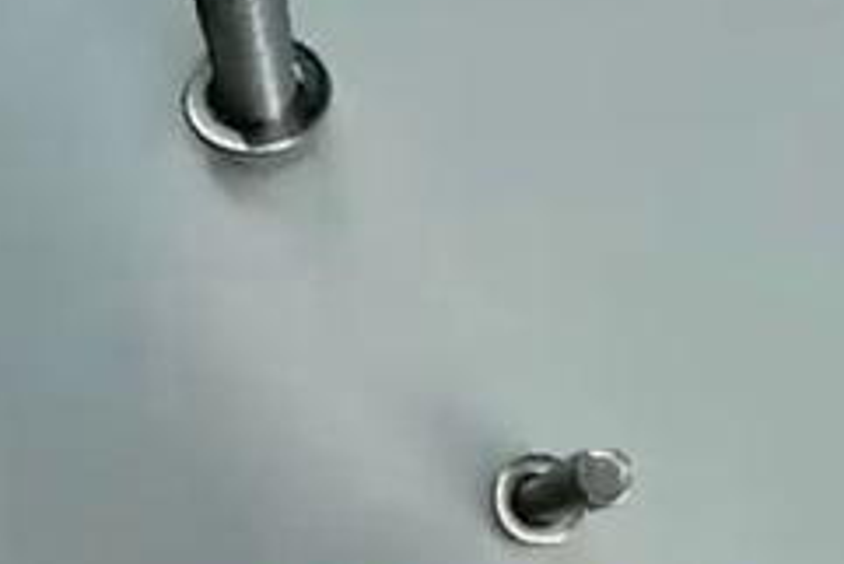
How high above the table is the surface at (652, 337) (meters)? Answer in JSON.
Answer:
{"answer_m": 0.000}
